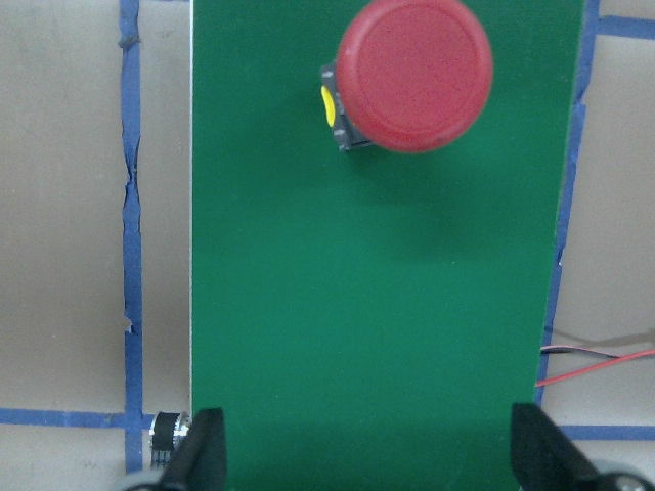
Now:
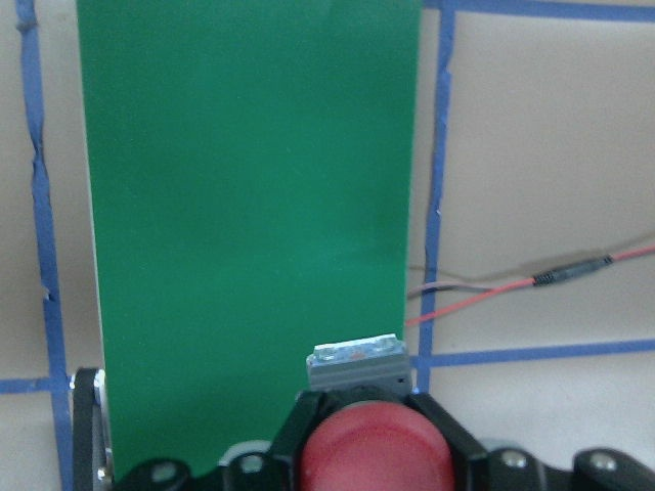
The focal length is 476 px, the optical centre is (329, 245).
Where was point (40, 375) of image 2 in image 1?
[115, 411]
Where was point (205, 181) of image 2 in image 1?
[320, 228]
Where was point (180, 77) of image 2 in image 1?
[303, 110]
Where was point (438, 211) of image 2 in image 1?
[560, 262]
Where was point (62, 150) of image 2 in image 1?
[157, 176]
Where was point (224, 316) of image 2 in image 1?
[327, 380]
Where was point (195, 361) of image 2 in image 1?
[291, 428]
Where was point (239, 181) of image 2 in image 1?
[358, 230]
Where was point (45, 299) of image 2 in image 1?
[127, 332]
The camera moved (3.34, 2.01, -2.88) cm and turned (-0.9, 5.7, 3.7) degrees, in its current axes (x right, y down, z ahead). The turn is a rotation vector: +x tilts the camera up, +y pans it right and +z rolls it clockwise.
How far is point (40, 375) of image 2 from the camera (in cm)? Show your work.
Same point in image 1: (115, 411)
Lens distortion: small
Without the rotation = (115, 411) rotated by (0.9, -5.7, -3.7) degrees = (68, 426)
Parallax in y = 426 - 375 = 51 px
Pixels from centre = 426 - 245 = 181 px
Depth = (focal length * move down - pixels from centre * move ahead) / parallax = (476 * 2.01 - 181 * (-2.88)) / 51 = (956.76 - (-521.28)) / 51 = 1478.04 / 51 = 29.0 cm
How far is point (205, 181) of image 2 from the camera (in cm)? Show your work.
Same point in image 1: (320, 228)
Lens distortion: small
Without the rotation = (320, 228) rotated by (0.9, -5.7, -3.7) degrees = (271, 223)
Parallax in x = 271 - 205 = 66 px
Pixels from centre = 271 - 329 = -58 px
Depth = (focal length * move right - pixels from centre * move ahead) / parallax = (476 * 3.34 - (-58) * (-2.88)) / 66 = (1589.84 - 167.04) / 66 = 1422.8 / 66 = 21.6 cm
